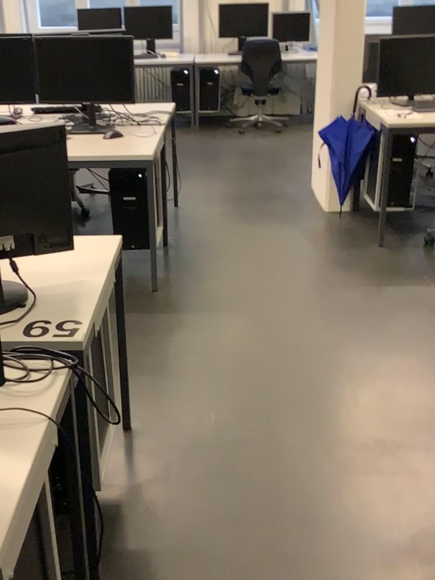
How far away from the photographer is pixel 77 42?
164 inches

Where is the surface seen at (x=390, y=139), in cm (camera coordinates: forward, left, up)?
(470, -105, 92)

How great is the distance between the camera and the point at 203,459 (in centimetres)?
258

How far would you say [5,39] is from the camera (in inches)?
164

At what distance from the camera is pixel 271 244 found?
15.3 feet

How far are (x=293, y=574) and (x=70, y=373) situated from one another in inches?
33.7

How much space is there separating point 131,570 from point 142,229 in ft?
7.54

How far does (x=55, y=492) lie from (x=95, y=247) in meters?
0.86

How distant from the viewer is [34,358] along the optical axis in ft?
5.55

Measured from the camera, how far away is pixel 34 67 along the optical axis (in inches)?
163

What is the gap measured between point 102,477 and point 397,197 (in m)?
2.99

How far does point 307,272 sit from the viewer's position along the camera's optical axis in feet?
13.8

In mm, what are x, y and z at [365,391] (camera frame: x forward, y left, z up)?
(2999, -571, -392)

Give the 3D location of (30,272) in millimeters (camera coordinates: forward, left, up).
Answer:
(2134, 529, 49)

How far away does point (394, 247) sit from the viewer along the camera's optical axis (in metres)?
4.60

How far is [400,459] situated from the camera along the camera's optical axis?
257 cm

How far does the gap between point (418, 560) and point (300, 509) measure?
0.37 meters

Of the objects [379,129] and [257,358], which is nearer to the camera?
[257,358]

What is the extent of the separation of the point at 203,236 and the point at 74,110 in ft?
3.74
